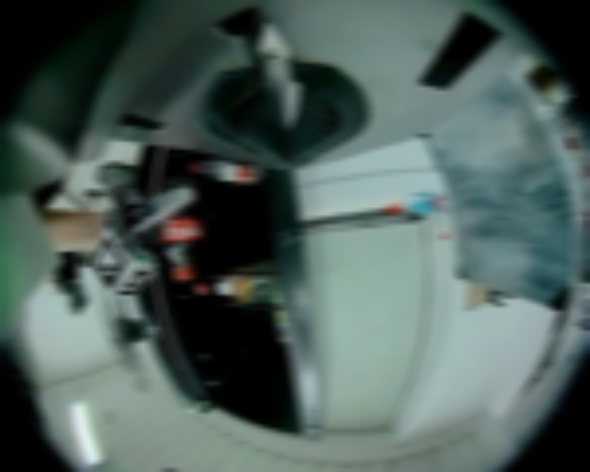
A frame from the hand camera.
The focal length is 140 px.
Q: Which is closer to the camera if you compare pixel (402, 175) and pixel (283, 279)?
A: pixel (283, 279)
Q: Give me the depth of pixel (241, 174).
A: 41.4 cm
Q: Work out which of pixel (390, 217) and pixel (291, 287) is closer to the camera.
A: pixel (291, 287)
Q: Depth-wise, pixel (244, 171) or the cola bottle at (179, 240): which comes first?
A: the cola bottle at (179, 240)
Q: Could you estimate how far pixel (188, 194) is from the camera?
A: 16.2 cm
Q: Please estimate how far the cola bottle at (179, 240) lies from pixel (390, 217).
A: 95.7 cm
